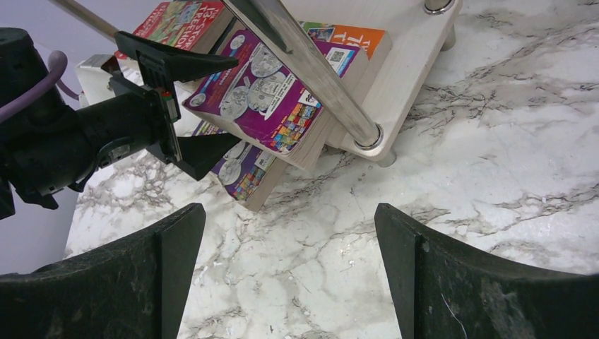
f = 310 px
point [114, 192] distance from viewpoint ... 0.66 meters
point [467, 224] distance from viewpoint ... 0.30 meters
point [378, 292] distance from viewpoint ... 0.32 meters
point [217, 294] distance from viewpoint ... 0.43 meters
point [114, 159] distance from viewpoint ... 0.29 meters
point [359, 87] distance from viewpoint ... 0.32 meters
